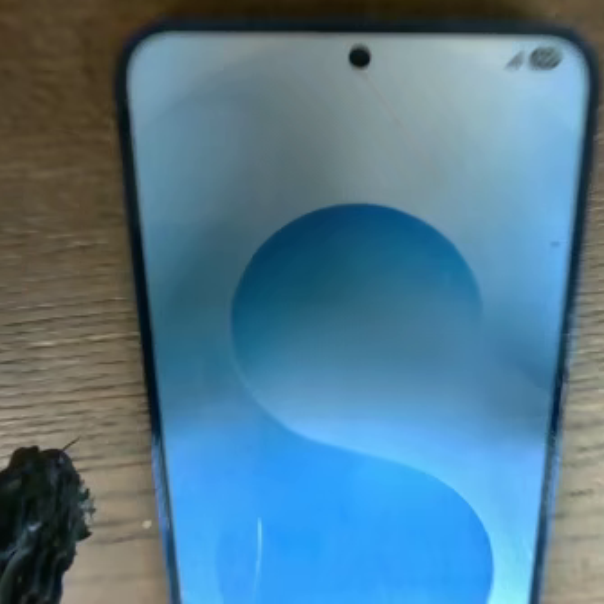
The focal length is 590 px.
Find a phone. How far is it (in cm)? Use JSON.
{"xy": [357, 154], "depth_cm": 9.7}
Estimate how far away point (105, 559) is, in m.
0.124
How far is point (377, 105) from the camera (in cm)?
9.5
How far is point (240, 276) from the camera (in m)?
0.103
